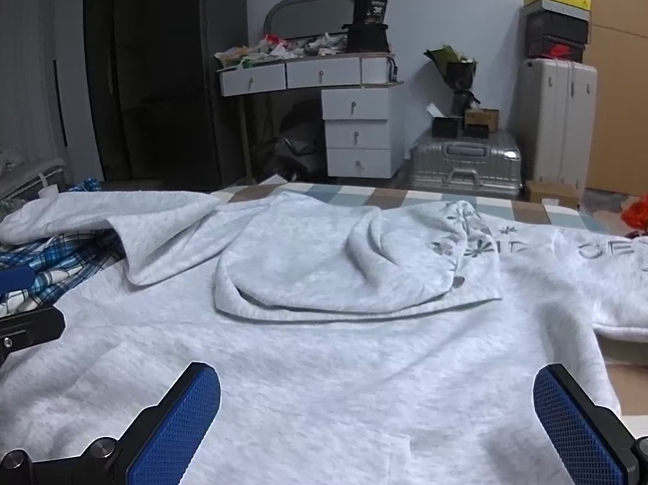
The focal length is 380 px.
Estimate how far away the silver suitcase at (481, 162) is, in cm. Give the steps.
Actual span ≈ 45.2 cm
Edge pixels: (411, 156), (521, 166)
Span in pixels = √((521 − 411)² + (166 − 156)²) = 110 px
Distance from the camera = focal length × actual span / span in pixels = 380 × 45.2 / 110 = 156.1 cm
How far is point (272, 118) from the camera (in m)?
2.22
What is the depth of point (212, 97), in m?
1.81
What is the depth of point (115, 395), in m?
0.23
